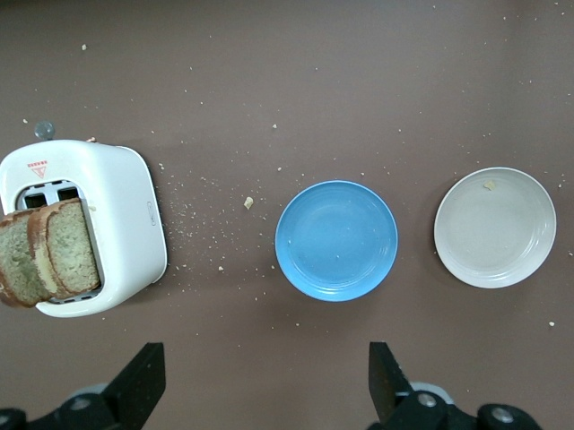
**Question:** Rotate the picture 90 degrees anticlockwise: which edge, top or bottom, is the white toaster now closer to?
**Answer:** bottom

**Question:** If I pad the canvas so the white toaster ends up centred, which side needs no padding, right or left?
**Answer:** right

